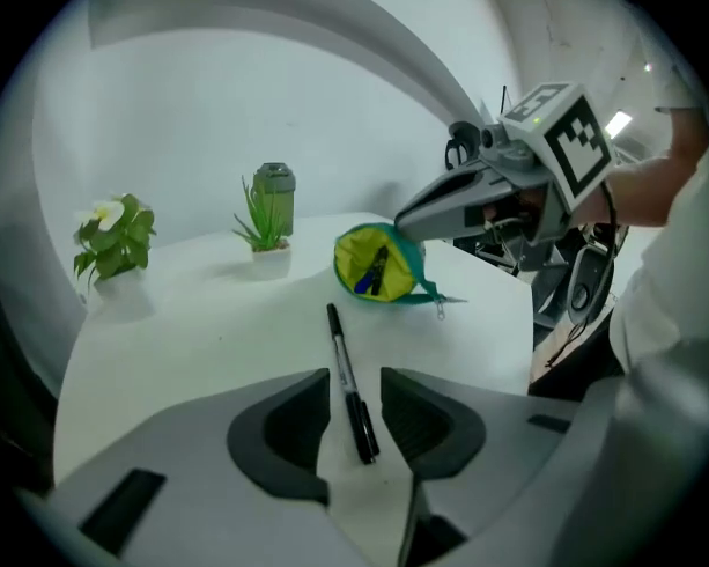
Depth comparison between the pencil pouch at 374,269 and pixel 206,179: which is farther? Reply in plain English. The farther one is pixel 206,179.
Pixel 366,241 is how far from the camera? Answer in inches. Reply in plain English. Pixel 366,241 sits about 7.1 in away.
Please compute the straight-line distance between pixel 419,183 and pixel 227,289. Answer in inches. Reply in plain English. Around 42.5 in.
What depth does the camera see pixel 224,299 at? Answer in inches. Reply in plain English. 7.4 in or so.
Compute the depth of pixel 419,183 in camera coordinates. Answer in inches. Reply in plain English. The depth is 35.9 in.
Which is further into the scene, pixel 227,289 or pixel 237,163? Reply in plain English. It's pixel 237,163.
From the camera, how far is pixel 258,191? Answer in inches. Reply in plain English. 11.4 in.
